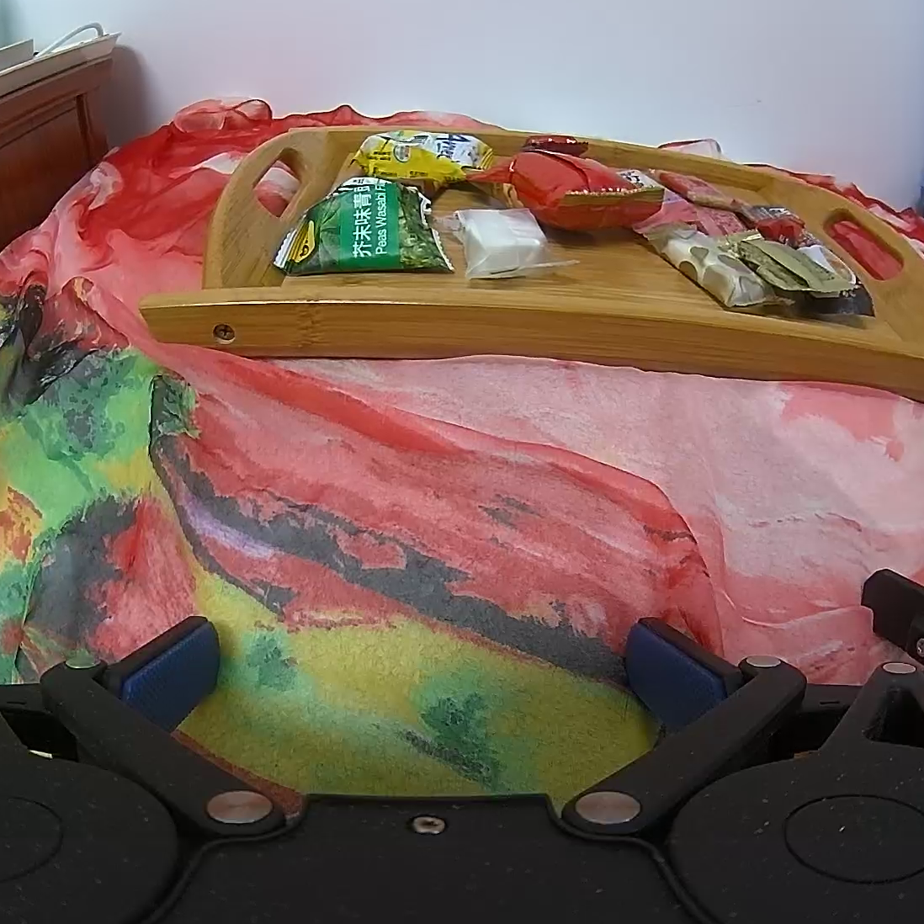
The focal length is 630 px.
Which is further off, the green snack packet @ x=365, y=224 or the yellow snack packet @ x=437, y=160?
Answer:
the yellow snack packet
